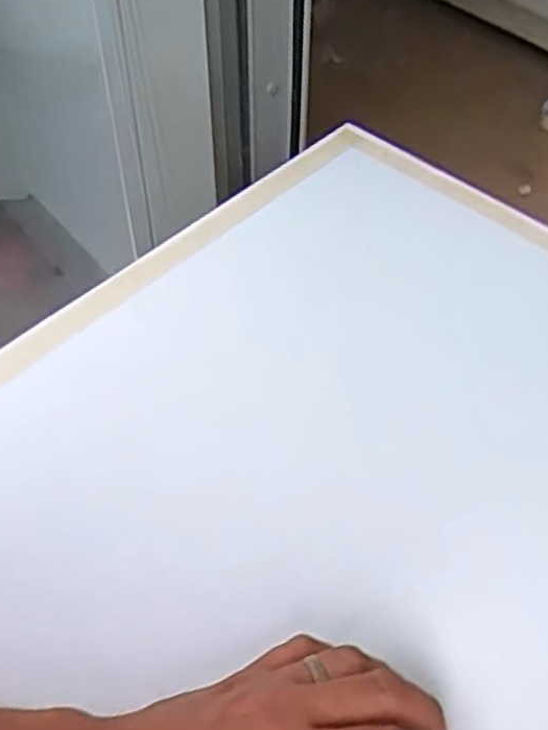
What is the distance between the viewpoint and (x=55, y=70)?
1.003 metres

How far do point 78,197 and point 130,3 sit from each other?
0.625 m

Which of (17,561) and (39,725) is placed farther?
(17,561)

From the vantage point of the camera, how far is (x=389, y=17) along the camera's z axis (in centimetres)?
155.6

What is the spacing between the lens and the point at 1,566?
1.759 ft

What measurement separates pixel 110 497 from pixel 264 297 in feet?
0.595

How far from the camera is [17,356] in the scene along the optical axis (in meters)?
0.522

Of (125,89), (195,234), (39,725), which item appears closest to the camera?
(39,725)

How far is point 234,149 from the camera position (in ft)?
2.411

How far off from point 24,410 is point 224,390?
0.141 metres

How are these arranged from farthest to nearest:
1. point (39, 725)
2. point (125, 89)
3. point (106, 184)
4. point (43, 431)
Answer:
point (106, 184) > point (125, 89) > point (43, 431) > point (39, 725)

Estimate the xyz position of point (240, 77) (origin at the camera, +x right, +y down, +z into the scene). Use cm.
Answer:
(-2.9, -24.8, 69.0)

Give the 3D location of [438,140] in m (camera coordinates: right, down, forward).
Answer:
(0.306, -0.417, 1.463)

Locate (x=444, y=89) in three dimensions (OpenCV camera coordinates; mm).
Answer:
(326, -529, 1514)

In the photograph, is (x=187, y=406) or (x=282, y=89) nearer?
(x=187, y=406)

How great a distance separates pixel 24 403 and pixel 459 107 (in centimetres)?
120.1

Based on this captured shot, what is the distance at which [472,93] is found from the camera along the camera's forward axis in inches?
58.99

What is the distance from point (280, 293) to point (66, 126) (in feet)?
2.083

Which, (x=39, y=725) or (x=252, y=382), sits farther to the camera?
(x=252, y=382)

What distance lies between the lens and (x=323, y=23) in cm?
161.4

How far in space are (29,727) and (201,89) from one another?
0.523 meters

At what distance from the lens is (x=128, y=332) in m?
0.555

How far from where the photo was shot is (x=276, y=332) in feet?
1.931
